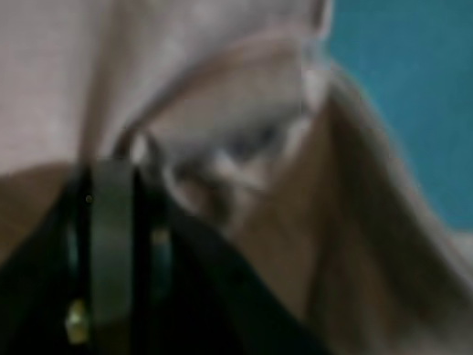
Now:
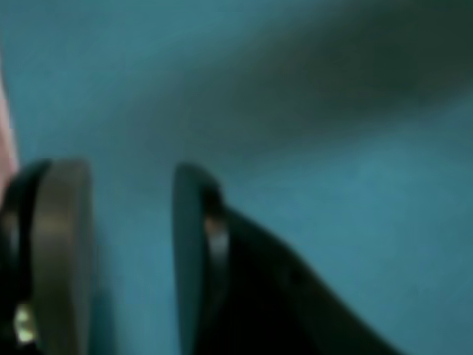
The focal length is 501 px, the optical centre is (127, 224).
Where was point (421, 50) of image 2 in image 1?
out of view
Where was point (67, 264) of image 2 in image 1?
on the gripper
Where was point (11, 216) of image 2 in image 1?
on the gripper
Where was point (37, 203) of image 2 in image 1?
on the gripper
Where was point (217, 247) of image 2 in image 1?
on the gripper
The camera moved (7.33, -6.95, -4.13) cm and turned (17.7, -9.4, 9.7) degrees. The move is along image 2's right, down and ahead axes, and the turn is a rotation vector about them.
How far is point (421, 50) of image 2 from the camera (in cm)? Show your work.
Match in image 1: out of view, so can't triangulate
Estimated depth ≈ 14.3 cm
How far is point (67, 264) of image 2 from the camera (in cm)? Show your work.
Match in image 1: it moves with the camera, so can't triangulate
Estimated depth ≈ 8.7 cm
